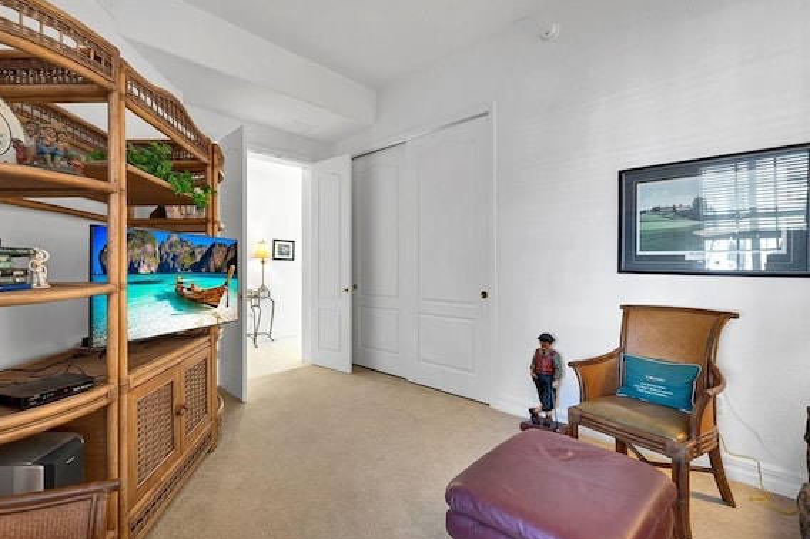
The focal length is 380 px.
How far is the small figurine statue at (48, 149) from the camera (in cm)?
147.8
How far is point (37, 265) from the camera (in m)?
1.304
